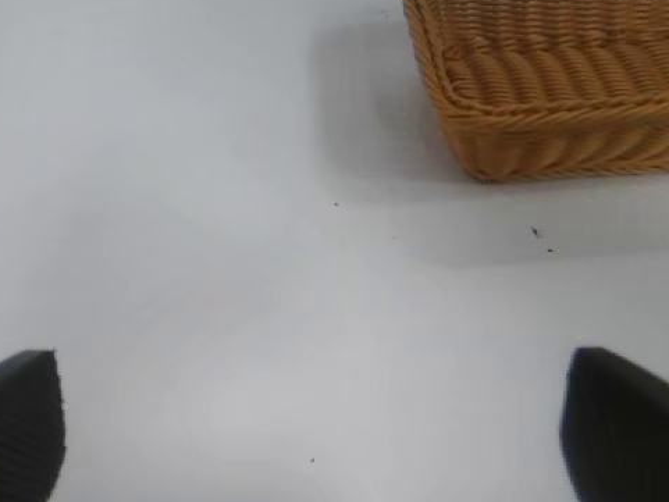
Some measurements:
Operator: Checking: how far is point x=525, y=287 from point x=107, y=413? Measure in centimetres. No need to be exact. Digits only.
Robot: 23
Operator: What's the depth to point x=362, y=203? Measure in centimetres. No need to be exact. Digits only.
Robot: 44
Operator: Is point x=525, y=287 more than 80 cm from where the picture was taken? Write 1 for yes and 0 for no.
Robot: 0
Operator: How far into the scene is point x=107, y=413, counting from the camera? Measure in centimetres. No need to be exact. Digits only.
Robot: 36
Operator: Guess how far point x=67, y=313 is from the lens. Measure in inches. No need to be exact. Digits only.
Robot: 15
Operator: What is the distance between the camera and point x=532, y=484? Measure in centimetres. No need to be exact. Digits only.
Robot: 34
